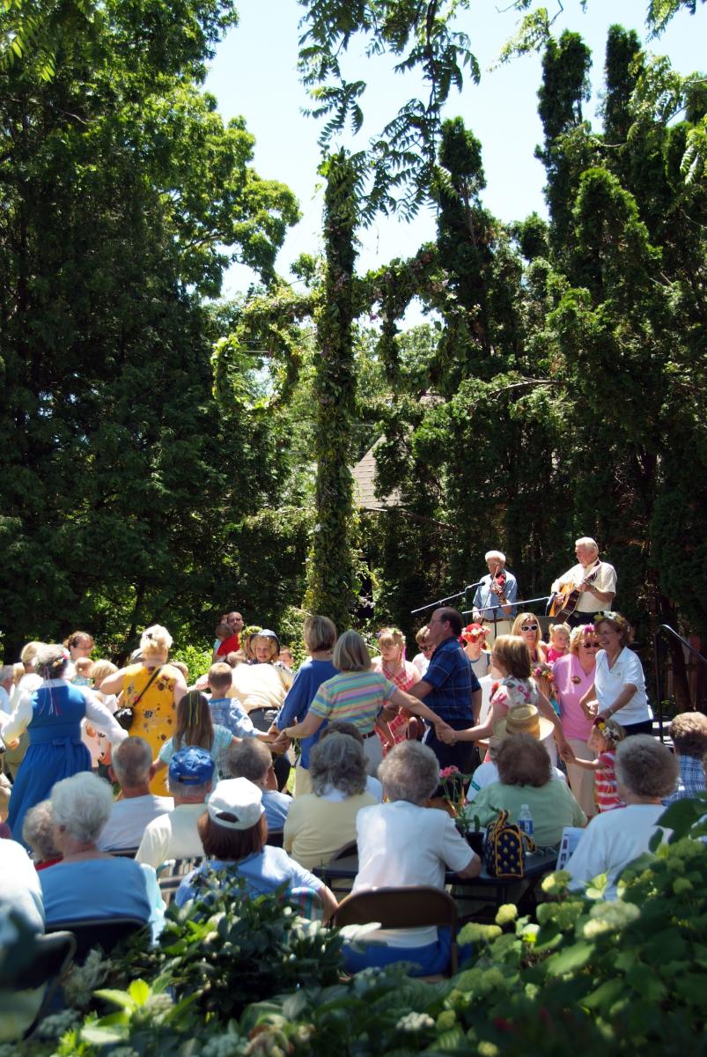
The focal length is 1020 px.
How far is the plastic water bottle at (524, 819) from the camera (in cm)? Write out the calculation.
Edges: (525, 803), (528, 839)
Actual size: about 15.2 cm
Size in the image = sqrt((528 - 525)^2 + (839 - 803)^2) = 36 px
Depth = focal length * actual size / size in the image = 1020 * 15.2 / 36 = 430.7 cm
